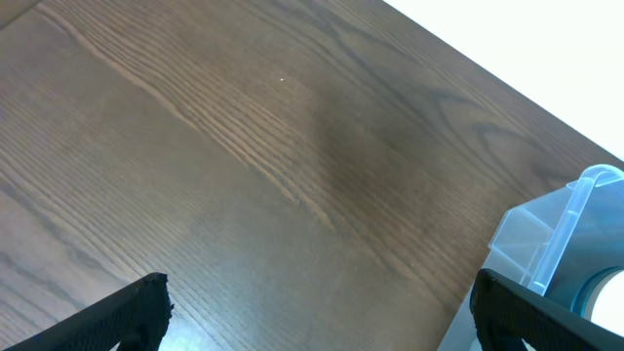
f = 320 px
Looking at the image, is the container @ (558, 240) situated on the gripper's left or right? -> right
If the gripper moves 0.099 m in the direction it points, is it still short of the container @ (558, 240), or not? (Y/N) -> Y
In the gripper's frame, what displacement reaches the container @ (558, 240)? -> 0.227 m to the right / 0.109 m down / 0.164 m forward
